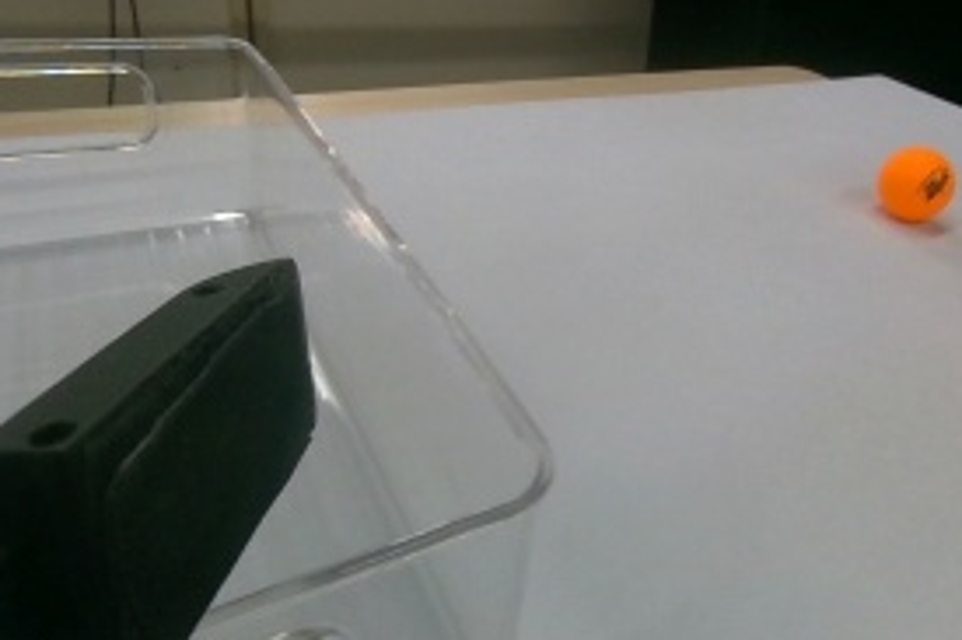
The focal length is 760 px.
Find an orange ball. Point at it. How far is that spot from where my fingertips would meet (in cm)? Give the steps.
Where the fingertips would meet: at (659, 288), depth: about 11.4 cm
Orange ball: at (918, 176), depth: about 40.1 cm
Forward = object depth - fingertip depth = 40.1 - 11.4 = 28.7 cm
Right of the fingertips: about 16.1 cm
Down from the fingertips: about -4.0 cm
Straight-line distance = sqrt(forward^2 + right^2 + down^2) = sqrt(28.7^2 + 16.1^2 + (-4.0)^2) = 33.1 cm
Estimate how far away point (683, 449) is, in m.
0.241
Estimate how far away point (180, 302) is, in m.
0.075
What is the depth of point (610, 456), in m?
0.234
